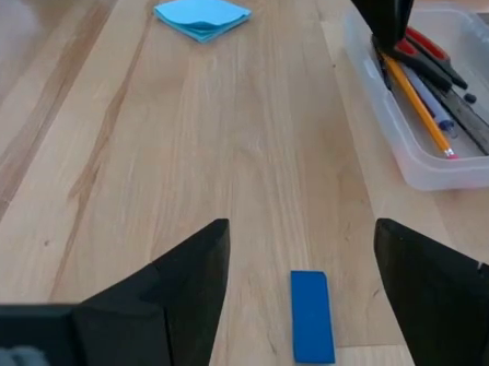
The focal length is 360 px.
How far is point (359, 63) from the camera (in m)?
0.319
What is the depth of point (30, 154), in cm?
24.9
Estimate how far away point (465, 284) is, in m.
0.065
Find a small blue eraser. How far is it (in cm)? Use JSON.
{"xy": [312, 314], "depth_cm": 18.6}
